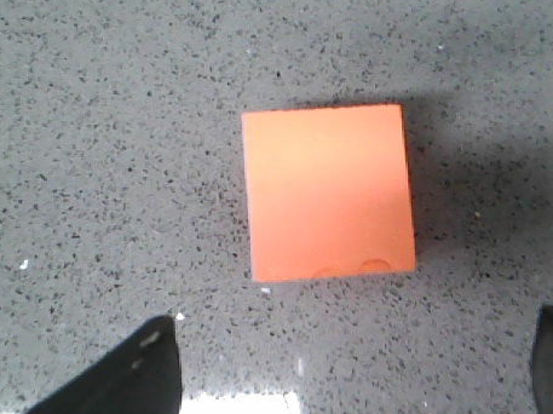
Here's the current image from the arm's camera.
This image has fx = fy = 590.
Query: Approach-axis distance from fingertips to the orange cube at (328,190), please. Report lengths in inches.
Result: Estimated 4.1 in.
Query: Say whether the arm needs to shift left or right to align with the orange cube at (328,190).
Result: Hmm, left.
